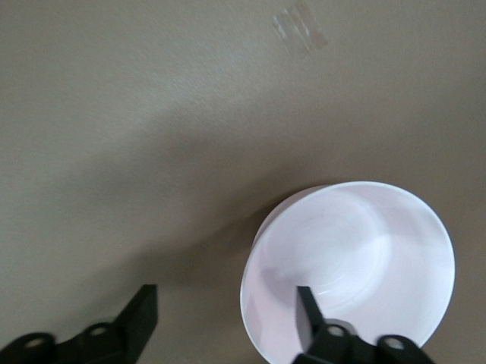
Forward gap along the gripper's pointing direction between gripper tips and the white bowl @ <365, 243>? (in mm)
I'd say 36 mm.
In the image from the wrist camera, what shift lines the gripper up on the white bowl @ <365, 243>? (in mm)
Move the gripper 92 mm to the right and 20 mm up.
